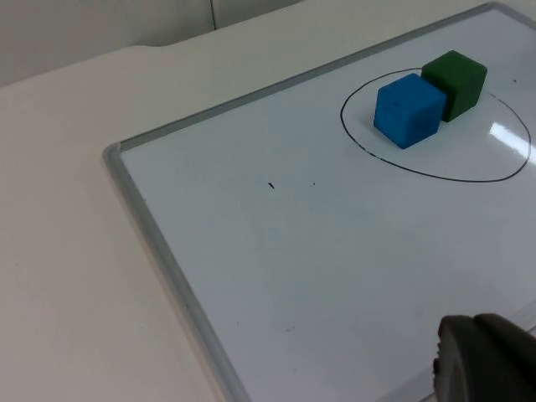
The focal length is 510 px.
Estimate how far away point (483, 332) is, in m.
0.107
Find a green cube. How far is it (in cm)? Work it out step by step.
Position in the image: (453, 73)
Edges: (443, 55), (471, 106)
Size in the image = √((471 - 443)² + (106 - 55)²) = 58 px
Real size ≈ 6.5 cm
Depth = focal length × real size / size in the image = 510 × 6.5 / 58 = 57.2 cm
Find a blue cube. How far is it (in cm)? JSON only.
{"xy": [410, 105], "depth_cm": 51.8}
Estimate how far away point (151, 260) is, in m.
0.475
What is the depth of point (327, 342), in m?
0.412
